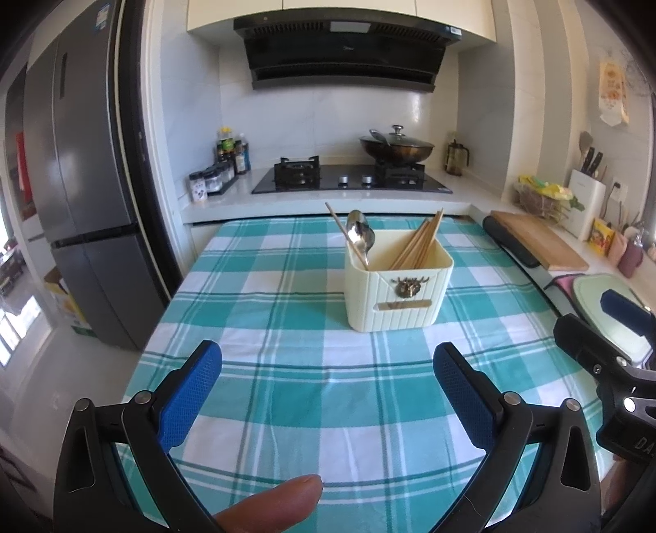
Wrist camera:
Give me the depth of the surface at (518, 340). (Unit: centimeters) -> 35.6 centimeters.
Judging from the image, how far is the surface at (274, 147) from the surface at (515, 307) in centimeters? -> 122.4 centimeters.
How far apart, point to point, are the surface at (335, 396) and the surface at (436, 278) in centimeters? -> 21.9 centimeters.
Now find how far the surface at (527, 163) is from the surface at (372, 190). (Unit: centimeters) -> 71.0 centimeters.
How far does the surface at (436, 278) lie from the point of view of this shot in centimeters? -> 34.7 centimeters.
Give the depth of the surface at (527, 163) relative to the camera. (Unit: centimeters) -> 74.0 centimeters.
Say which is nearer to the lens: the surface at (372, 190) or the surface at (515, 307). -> The surface at (515, 307).
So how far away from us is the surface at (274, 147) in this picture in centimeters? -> 117.1 centimeters.
